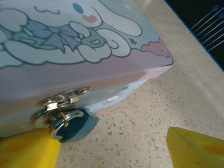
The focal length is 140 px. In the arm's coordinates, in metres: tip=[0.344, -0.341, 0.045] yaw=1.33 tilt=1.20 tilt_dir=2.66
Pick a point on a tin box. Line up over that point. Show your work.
Tin box: at (105, 42)
Going straight down, the gripper lands at: (94, 144)
Gap right in the picture ≈ -0.030 m (as if seen from straight overhead; perspective puts the point's pixel right of the landing spot)
Gap up in the picture ≈ 0.031 m
Picture right, in the arm's axes = (cos(yaw), sin(yaw)) = (cos(1.33), sin(1.33)) = (0.238, 0.971)
Picture up, in the arm's axes = (-sin(yaw), cos(yaw)) = (-0.971, 0.238)
Move = gap right · picture right + gap up · picture up = -0.030 · (0.238, 0.971) + 0.031 · (-0.971, 0.238) = (-0.037, -0.022) m
Goal = tip + move = (0.344, -0.341) + (-0.037, -0.022) = (0.307, -0.363) m
Distance to move = √((-0.037)² + (-0.022)²) = 0.043 m
Lined up to begin with (within 0.02 m)? 0.043 ≥ 0.02, so no
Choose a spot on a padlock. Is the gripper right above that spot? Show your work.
Padlock: at (79, 124)
Going straight down, the gripper lands at: (94, 144)
Gap right in the picture ≈ -0.024 m
Gap up in the picture ≈ 0.002 m
Picture right, in the arm's axes = (cos(yaw), sin(yaw)) = (cos(1.33), sin(1.33)) = (0.238, 0.971)
Picture up, in the arm's axes = (-sin(yaw), cos(yaw)) = (-0.971, 0.238)
Move = gap right · picture right + gap up · picture up = -0.024 · (0.238, 0.971) + 0.002 · (-0.971, 0.238) = (-0.008, -0.023) m
Goal = tip + move = (0.344, -0.341) + (-0.008, -0.023) = (0.336, -0.364) m
Distance to move = √((-0.008)² + (-0.023)²) = 0.024 m
Lined up (within 0.02 m)? 0.024 ≥ 0.02, so no
